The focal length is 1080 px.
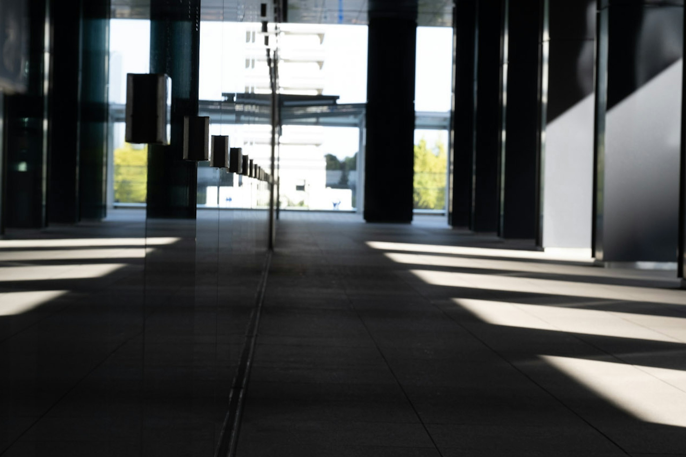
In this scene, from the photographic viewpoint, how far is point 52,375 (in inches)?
51.2

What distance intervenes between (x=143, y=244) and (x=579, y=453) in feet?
11.3

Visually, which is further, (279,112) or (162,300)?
(279,112)

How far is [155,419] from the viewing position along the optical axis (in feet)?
8.07

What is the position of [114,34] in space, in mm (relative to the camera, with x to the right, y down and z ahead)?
(-353, -300, 1693)

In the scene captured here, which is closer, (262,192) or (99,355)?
(99,355)

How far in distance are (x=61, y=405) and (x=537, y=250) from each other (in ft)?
71.4

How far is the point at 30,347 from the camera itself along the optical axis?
3.86ft

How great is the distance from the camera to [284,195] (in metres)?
52.9

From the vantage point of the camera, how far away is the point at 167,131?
2.56 m

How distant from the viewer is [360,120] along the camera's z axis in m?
52.7

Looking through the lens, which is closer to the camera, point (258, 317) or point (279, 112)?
point (258, 317)

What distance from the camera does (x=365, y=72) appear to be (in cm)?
3811

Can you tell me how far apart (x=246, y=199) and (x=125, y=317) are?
10.5 metres

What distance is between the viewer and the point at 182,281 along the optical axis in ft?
10.5

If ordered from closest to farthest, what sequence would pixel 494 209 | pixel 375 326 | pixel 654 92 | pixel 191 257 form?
pixel 191 257, pixel 375 326, pixel 654 92, pixel 494 209

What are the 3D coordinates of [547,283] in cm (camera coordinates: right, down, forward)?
(285, 76, 1486)

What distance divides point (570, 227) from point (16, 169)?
21.6 meters

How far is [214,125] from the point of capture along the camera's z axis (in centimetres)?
499

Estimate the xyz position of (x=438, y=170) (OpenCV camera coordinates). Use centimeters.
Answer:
(469, -284, 5268)

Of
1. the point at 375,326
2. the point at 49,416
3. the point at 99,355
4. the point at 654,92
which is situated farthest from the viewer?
the point at 654,92

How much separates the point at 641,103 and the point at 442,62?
2812 centimetres

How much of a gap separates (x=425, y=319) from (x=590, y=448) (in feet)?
17.4
